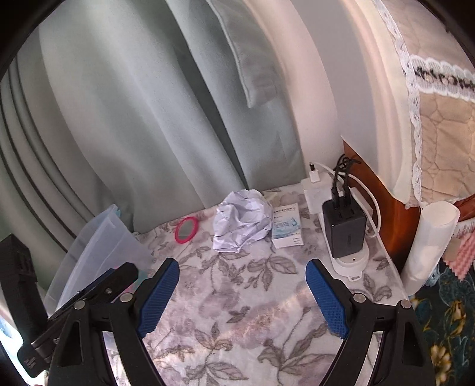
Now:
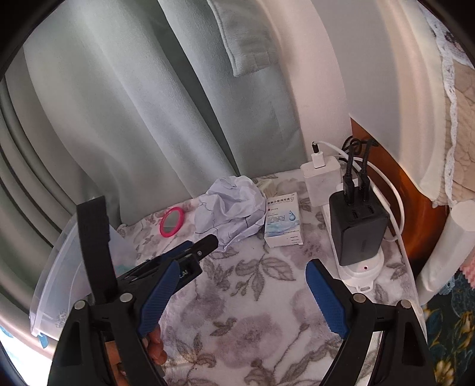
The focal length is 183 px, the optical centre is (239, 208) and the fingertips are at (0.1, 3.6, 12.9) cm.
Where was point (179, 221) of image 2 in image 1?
[193, 229]
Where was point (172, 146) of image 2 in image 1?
[191, 162]
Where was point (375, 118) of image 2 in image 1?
[360, 140]
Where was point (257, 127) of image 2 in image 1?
[265, 148]
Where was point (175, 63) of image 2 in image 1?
[195, 88]
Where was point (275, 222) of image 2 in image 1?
[280, 227]
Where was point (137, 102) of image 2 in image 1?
[161, 121]
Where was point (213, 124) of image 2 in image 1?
[227, 144]
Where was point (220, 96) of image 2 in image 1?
[234, 120]
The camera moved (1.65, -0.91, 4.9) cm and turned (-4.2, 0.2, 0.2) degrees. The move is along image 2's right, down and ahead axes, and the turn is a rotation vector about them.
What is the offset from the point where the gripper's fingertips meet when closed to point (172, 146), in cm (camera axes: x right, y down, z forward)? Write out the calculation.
In image 1: (191, 162)
Lens distortion: too large to triangulate
Depth: about 26.6 cm
Right of the camera: about -10.7 cm
Down from the camera: about -9.8 cm
Offset = (right, down, depth) - fingertips = (-10.7, -9.8, 26.6) - (0.1, 3.6, 12.9) = (-10.8, -13.4, 13.7) cm
Between the fingers? no
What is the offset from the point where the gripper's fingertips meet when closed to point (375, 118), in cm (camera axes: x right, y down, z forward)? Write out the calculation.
In image 1: (360, 140)
Lens distortion: too large to triangulate
Depth: about 13.2 cm
Right of the camera: about 13.9 cm
Down from the camera: about -9.2 cm
Offset = (right, down, depth) - fingertips = (13.9, -9.2, 13.2) - (0.1, 3.6, 12.9) = (13.8, -12.8, 0.3) cm
Between the fingers? no
